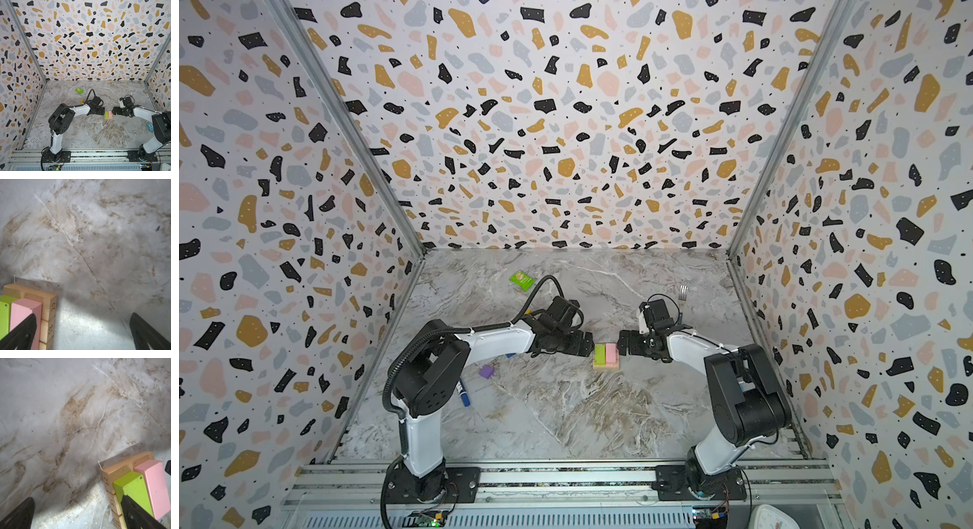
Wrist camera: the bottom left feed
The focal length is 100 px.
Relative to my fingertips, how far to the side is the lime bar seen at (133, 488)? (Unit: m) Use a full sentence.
For the fingers to line up with the lime bar seen at (133, 488), the hand should shift 0.059 m right.
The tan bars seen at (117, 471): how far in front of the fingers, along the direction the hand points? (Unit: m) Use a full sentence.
Looking down the gripper's axis, the fingertips are behind the tan bars seen at (117, 471) by 0.026 m.
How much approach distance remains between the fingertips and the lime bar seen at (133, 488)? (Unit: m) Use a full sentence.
For the fingertips to be even with the lime bar seen at (133, 488), the arm must advance 0.010 m.
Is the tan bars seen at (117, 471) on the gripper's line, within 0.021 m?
Nope.
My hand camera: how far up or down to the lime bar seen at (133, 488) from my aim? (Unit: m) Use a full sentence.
To line the gripper up with the lime bar seen at (133, 488) in its own frame, it must move 0.008 m up.
